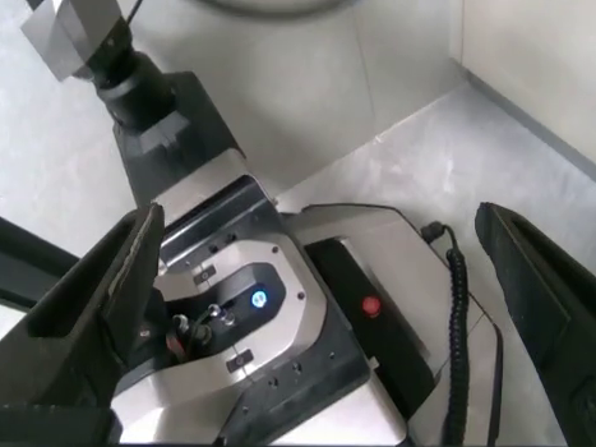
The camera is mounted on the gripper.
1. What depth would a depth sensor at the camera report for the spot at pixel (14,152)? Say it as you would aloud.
Sixty-seven centimetres
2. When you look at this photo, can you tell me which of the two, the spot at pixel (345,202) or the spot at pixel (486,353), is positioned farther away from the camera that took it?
The spot at pixel (345,202)
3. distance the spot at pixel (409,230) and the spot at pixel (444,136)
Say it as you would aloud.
Twenty-eight centimetres
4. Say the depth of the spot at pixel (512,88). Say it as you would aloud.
Seventy-seven centimetres
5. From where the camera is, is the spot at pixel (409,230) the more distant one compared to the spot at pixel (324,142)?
No
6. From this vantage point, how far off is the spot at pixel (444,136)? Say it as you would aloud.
Ninety-seven centimetres
